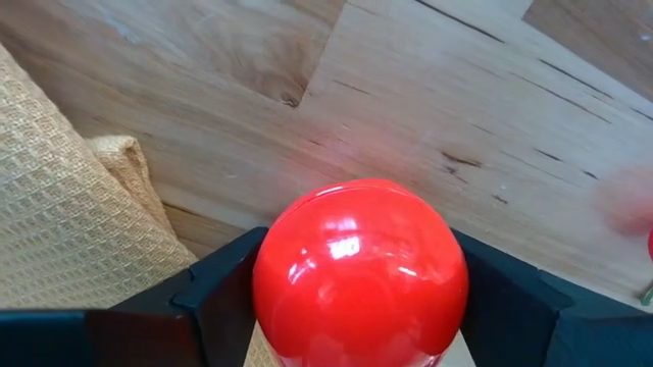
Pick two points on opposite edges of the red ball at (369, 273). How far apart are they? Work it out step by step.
Real size ≈ 5.2 cm
Endpoints: (254, 273), (466, 273)
Size in pixels = 466 - 254 = 212 px
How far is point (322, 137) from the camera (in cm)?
8.8
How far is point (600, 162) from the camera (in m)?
0.092
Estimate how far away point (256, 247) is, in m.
0.089
